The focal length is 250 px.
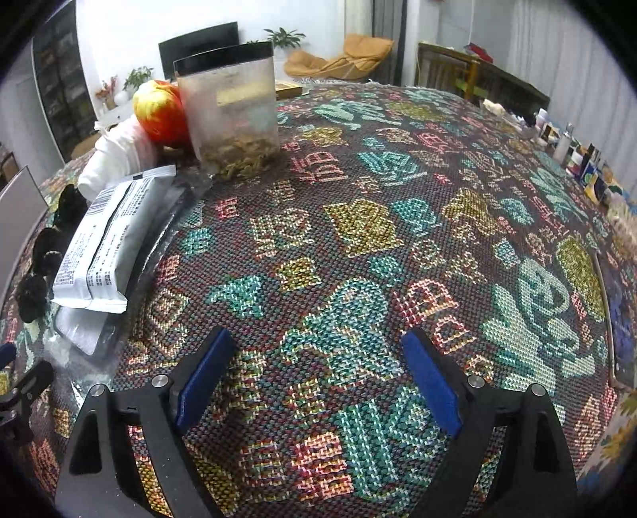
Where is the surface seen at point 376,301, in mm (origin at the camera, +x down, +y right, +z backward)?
(20, 33, -130)

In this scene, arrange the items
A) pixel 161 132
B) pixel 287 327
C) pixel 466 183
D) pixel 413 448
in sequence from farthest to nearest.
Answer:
pixel 466 183 → pixel 161 132 → pixel 287 327 → pixel 413 448

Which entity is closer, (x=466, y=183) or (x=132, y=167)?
(x=132, y=167)

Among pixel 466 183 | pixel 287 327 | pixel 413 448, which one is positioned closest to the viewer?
pixel 413 448

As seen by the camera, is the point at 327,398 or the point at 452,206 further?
the point at 452,206

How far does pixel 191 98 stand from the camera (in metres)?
0.144

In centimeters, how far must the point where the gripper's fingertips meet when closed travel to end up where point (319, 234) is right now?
6.4

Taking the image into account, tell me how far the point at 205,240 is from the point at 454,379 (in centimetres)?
16.6

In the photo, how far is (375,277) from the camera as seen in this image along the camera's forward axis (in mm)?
139

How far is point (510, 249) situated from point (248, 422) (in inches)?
8.19

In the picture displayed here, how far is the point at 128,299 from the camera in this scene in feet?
0.407

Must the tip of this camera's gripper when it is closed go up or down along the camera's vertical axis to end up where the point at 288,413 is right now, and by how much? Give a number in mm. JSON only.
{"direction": "down", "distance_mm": 30}

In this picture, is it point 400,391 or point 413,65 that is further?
point 413,65

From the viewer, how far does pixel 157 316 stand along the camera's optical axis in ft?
0.405

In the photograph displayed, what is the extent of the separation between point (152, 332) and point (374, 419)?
5.03 inches

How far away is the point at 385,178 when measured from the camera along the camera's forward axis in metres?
0.200

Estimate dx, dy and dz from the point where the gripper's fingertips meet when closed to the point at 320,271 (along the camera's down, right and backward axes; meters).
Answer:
(-0.032, 0.002, -0.013)

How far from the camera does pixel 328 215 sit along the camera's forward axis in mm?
171

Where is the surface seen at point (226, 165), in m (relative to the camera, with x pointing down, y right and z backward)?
(-0.087, -0.079, -0.197)

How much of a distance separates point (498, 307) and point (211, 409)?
17.1 centimetres

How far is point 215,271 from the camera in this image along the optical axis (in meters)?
0.144

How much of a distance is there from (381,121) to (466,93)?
6.258ft

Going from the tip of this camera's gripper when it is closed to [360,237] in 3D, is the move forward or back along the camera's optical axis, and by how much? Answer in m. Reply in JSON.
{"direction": "forward", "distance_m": 0.029}

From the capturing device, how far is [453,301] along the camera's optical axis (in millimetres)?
127

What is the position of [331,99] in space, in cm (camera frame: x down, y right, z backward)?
(-28.1, 2.7, -35.4)

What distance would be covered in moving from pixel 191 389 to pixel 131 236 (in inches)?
4.35

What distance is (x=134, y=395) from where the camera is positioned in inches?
2.21
